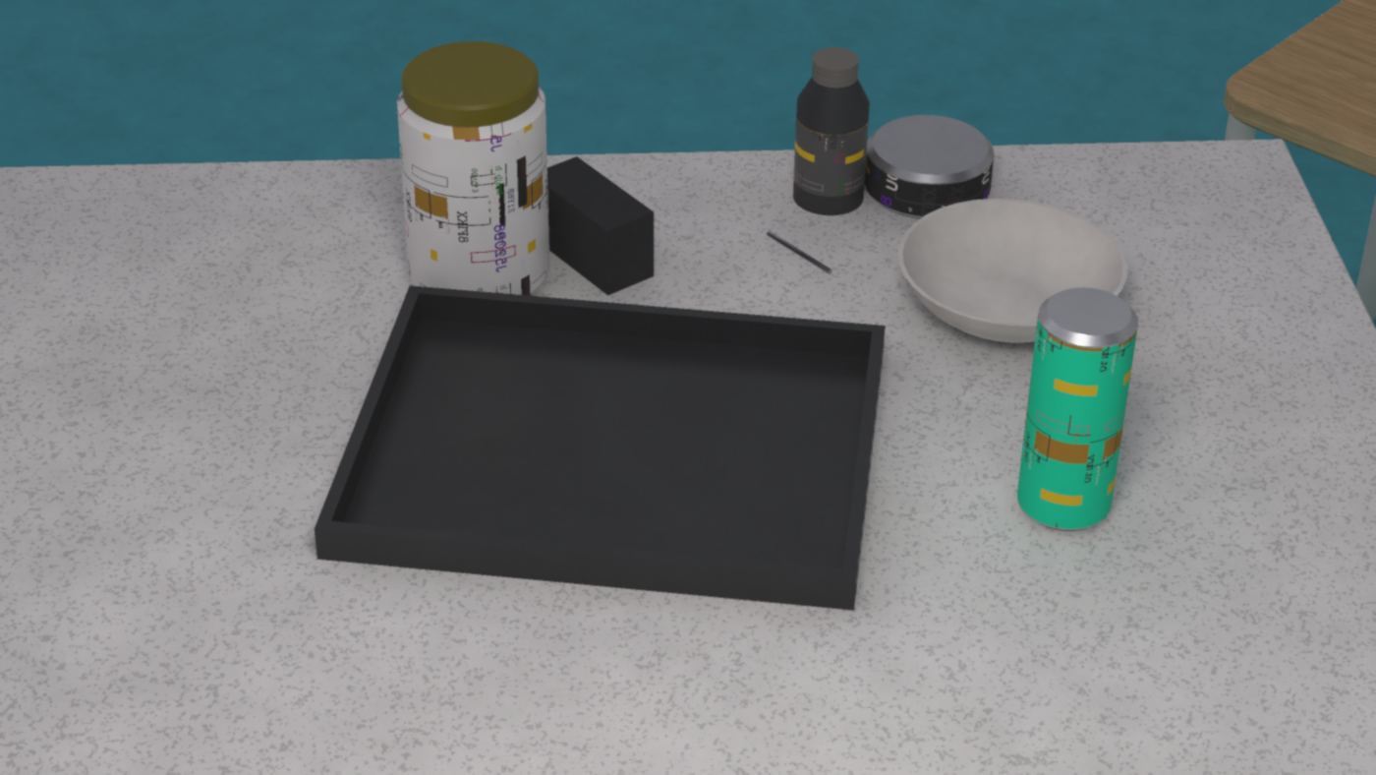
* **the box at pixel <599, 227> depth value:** 1.53 m
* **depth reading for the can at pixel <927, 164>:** 1.62 m
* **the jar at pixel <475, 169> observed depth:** 1.47 m
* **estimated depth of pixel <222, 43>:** 3.36 m
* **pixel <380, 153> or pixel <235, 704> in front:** pixel <235, 704>
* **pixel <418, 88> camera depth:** 1.47 m
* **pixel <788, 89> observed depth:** 3.28 m
